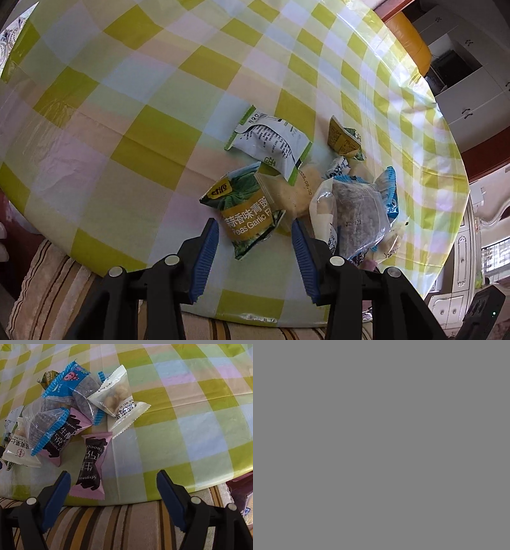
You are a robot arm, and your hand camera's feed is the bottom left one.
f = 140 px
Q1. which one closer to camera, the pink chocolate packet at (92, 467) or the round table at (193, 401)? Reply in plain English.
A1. Checking the pink chocolate packet at (92, 467) against the round table at (193, 401), the one with less depth is the pink chocolate packet.

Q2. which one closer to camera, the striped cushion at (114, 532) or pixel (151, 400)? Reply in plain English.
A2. Checking the striped cushion at (114, 532) against pixel (151, 400), the one with less depth is the striped cushion at (114, 532).

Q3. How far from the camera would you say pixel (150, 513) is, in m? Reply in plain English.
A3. Pixel (150, 513) appears at a camera distance of 0.132 m.

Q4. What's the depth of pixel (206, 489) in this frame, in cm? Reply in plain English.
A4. From where the picture was taken, pixel (206, 489) is about 14.2 cm away.

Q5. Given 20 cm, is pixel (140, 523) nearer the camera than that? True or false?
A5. True.

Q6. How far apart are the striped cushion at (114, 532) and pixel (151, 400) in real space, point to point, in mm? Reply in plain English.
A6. Pixel (151, 400) lies at a distance from the striped cushion at (114, 532) of about 167 mm.

